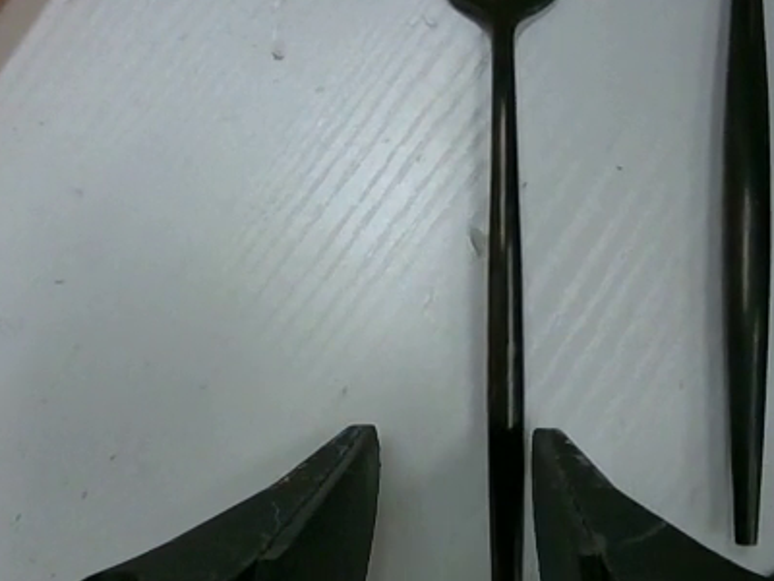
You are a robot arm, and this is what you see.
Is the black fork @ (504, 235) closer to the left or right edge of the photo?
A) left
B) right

B)

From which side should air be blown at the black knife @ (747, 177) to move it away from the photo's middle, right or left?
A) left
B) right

A)

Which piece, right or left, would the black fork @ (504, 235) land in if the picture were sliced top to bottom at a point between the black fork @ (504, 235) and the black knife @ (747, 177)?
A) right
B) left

B)

